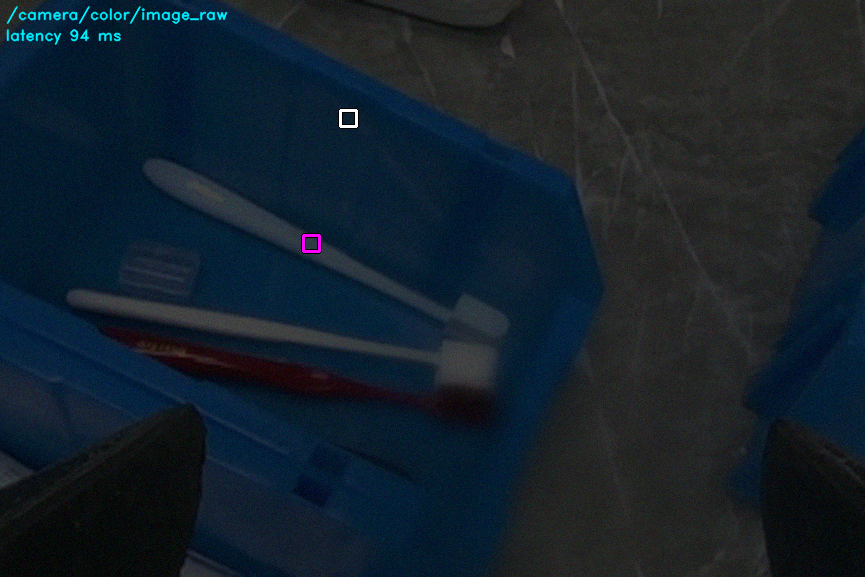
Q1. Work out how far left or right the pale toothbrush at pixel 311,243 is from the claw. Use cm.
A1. 9.3 to the left

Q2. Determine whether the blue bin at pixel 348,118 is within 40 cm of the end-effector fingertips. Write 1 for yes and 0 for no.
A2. 1

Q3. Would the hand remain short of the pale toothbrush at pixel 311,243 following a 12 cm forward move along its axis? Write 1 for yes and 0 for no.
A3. 1

